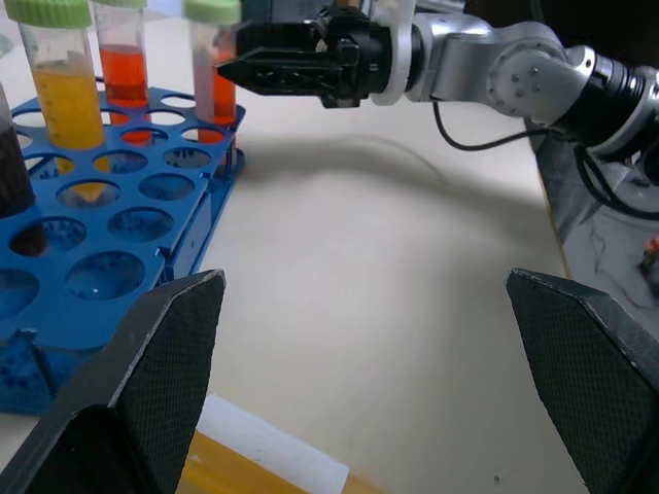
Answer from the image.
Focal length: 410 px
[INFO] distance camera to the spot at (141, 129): 26.7 cm.
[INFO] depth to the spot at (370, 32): 27.9 cm.
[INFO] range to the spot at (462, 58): 28.9 cm.
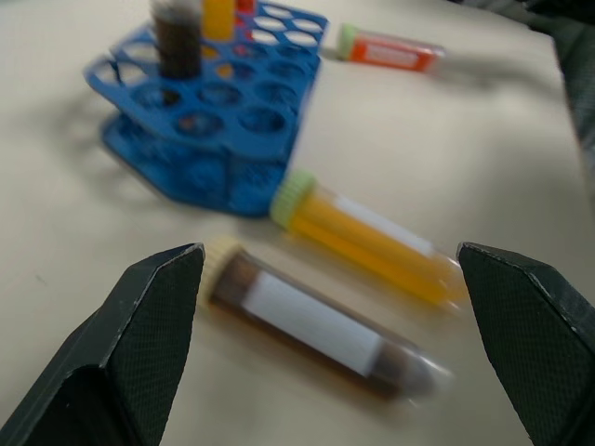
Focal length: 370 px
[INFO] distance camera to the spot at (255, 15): 32.8 cm.
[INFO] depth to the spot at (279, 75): 25.6 cm.
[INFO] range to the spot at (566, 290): 6.8 cm.
